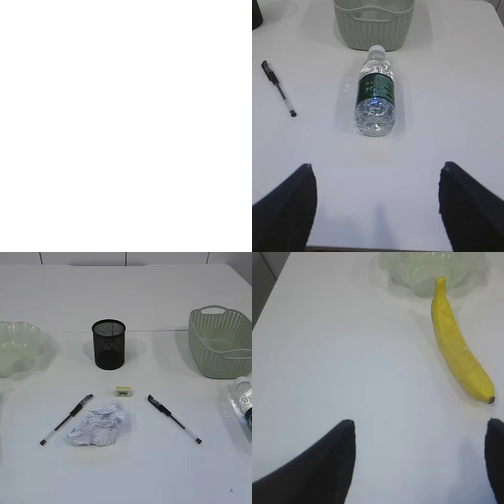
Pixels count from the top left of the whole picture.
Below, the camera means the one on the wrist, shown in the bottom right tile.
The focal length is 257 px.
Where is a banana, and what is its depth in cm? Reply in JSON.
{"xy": [460, 350], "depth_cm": 39.1}
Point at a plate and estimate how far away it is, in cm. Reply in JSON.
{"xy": [405, 270], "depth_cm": 56.2}
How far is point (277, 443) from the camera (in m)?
0.350
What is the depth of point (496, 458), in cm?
10.5
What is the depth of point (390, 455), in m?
0.336
